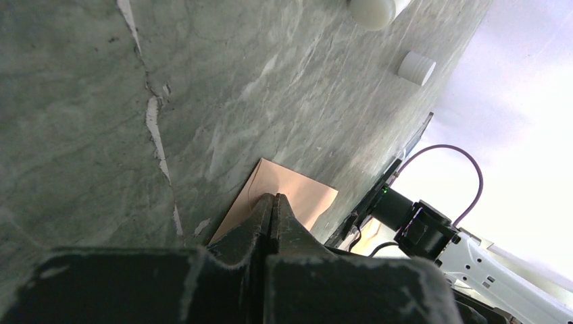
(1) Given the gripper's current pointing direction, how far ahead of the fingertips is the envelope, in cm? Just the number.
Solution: 3.7
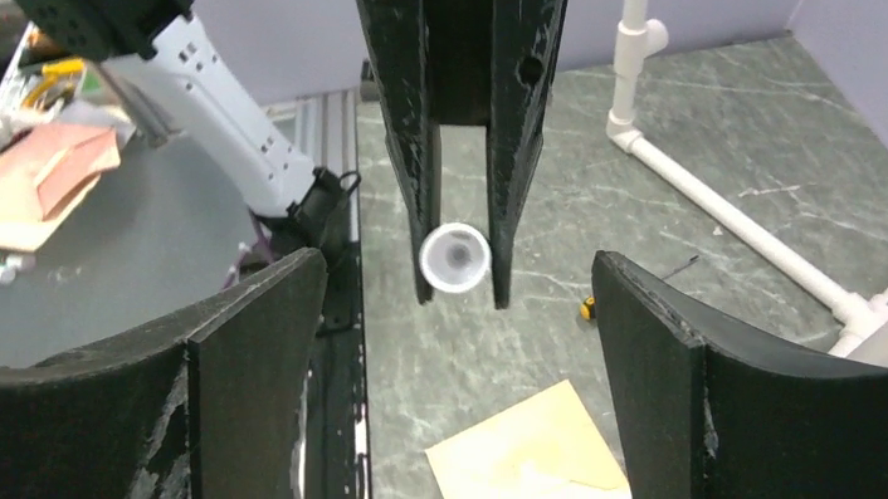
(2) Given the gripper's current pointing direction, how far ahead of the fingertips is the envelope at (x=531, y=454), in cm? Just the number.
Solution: 6.6
